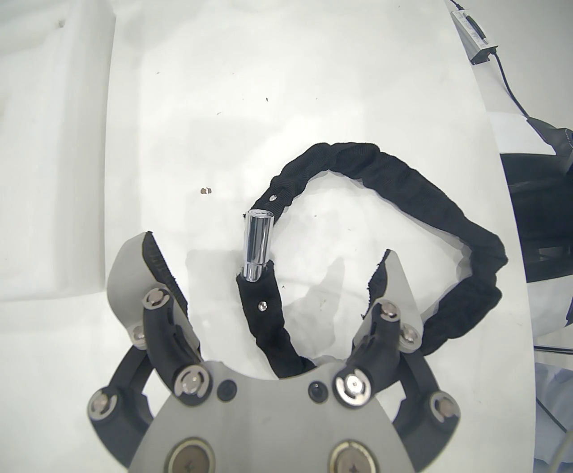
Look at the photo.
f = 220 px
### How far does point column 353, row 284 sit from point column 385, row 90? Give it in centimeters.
19.2 centimeters

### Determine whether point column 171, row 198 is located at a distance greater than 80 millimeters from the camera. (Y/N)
Y

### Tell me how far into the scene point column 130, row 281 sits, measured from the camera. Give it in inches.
3.1 inches

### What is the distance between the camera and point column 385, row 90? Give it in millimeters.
204 millimeters

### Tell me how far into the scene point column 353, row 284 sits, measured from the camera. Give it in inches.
6.9 inches

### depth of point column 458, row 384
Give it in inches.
6.4 inches

